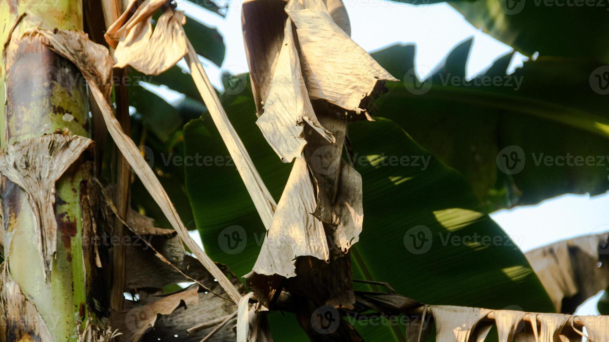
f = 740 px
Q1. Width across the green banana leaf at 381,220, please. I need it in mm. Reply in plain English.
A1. The width across the green banana leaf at 381,220 works out to 534 millimeters.

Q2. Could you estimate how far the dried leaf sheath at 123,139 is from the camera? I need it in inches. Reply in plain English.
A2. The dried leaf sheath at 123,139 sits 54.4 inches from the camera.

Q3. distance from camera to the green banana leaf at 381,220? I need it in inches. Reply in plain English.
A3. Relative to the camera, the green banana leaf at 381,220 sits at a depth of 74.1 inches.

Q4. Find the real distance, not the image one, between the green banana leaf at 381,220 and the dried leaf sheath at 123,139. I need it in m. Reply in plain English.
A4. Measured point to point, the green banana leaf at 381,220 and the dried leaf sheath at 123,139 are 0.757 meters apart.

